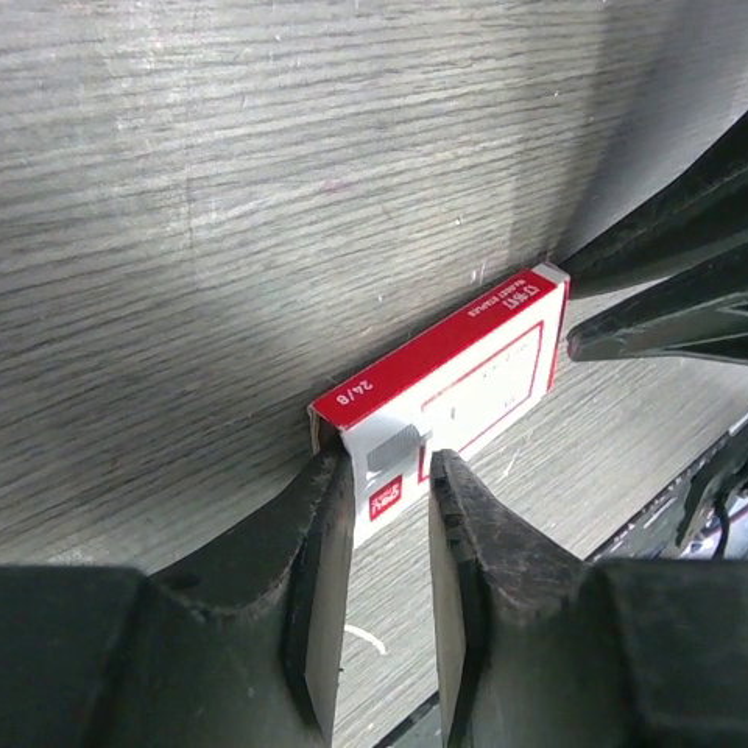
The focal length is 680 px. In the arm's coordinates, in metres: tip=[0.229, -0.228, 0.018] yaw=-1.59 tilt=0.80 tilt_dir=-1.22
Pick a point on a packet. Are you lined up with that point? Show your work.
Packet: at (469, 368)
Going straight down, the gripper lands at: (384, 458)
Offset right in the picture ≈ 0.022 m
Offset up in the picture ≈ 0.016 m
Picture right, in the arm's axes = (cos(yaw), sin(yaw)) = (cos(-1.59), sin(-1.59)) = (-0.019, -1.000)
Picture up, in the arm's axes = (-sin(yaw), cos(yaw)) = (1.000, -0.019)
Move = offset right × picture right + offset up × picture up = 0.022 × (-0.019, -1.000) + 0.016 × (1.000, -0.019) = (0.016, -0.022) m
New position = tip + move = (0.229, -0.228) + (0.016, -0.022) = (0.245, -0.250) m
Length of the move = √(0.016² + (-0.022)²) = 0.027 m
Lined up (within 0.02 m)? 0.027 ≥ 0.02, so no
